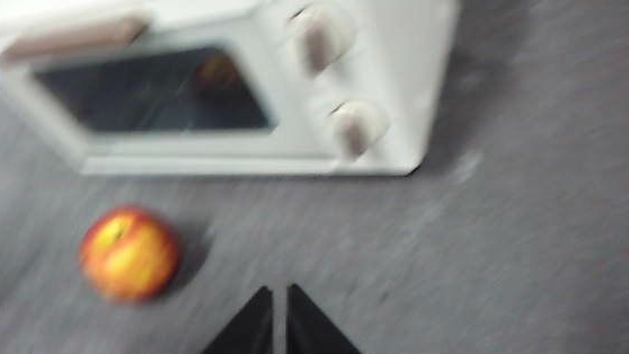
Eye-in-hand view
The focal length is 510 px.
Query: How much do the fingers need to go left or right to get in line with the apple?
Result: 0.111 metres left
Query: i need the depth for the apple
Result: Around 0.379 metres
